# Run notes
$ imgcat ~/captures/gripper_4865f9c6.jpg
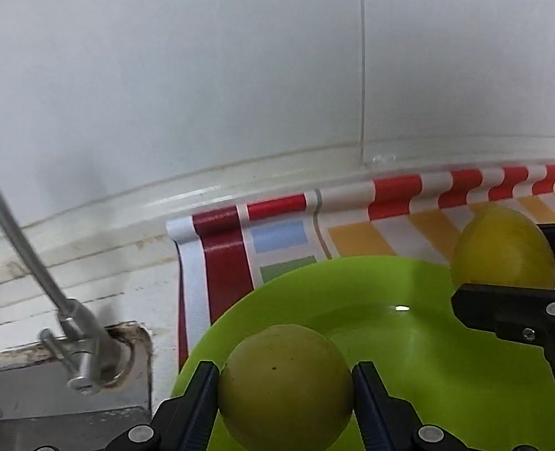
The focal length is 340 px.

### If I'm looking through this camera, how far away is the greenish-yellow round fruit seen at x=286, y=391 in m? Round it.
0.09

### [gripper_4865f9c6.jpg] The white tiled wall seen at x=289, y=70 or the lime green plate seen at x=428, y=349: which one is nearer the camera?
lime green plate

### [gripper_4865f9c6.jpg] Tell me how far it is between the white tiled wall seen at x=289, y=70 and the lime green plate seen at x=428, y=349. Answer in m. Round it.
0.20

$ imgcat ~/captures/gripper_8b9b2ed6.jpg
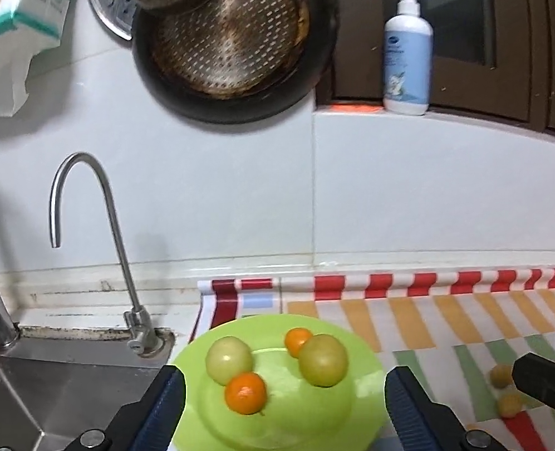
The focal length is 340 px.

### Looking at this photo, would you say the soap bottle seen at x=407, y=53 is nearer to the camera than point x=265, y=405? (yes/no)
no

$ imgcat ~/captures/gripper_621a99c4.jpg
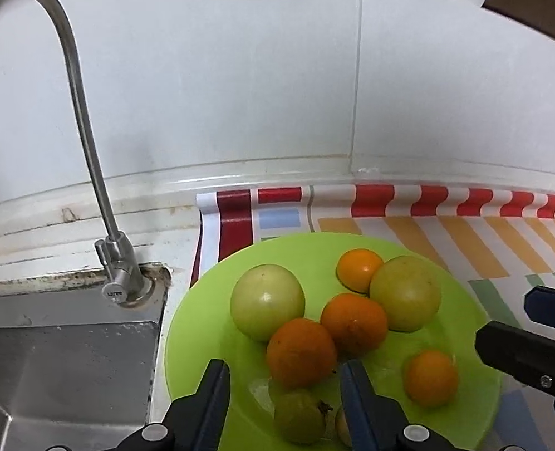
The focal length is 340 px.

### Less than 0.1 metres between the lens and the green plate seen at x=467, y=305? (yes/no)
no

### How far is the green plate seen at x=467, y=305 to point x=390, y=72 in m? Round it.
0.23

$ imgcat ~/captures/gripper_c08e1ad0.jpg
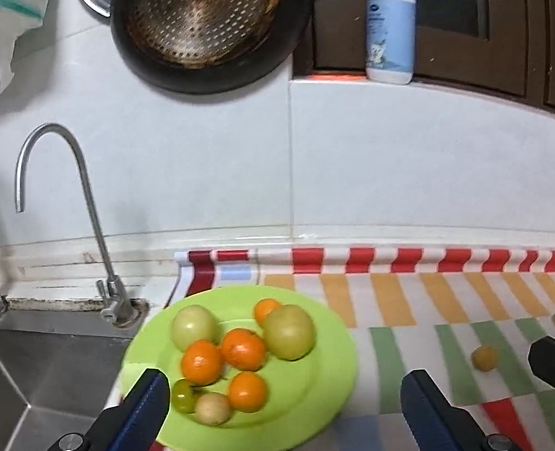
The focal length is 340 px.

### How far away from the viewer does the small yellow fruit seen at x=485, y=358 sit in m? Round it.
0.27

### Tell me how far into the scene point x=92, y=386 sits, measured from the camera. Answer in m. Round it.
0.30

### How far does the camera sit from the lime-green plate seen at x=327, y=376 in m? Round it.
0.28

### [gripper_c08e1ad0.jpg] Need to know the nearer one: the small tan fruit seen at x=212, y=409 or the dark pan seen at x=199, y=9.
small tan fruit

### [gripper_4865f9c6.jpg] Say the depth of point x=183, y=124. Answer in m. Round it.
0.22

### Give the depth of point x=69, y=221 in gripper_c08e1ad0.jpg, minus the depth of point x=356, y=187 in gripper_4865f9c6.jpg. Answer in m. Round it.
0.20

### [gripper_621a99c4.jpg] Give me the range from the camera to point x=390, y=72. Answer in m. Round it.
0.30

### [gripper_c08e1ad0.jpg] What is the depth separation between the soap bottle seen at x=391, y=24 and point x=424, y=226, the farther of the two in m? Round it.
0.10

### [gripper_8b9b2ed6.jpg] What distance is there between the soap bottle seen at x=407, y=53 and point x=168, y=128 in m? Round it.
0.31

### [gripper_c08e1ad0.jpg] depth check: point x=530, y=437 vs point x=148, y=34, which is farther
point x=148, y=34

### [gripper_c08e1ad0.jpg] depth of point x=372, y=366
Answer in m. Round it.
0.30

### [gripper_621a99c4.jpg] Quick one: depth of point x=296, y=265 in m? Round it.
0.27

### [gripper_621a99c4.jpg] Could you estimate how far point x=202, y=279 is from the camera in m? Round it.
0.25

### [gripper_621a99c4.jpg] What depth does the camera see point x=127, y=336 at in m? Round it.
0.25

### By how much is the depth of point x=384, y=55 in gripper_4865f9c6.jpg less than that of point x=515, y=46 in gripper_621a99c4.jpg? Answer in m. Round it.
0.06

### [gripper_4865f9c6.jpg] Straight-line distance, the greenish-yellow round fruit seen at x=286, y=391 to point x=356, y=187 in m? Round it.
0.19

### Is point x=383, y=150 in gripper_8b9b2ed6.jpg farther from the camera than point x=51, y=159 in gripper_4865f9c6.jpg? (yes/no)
yes

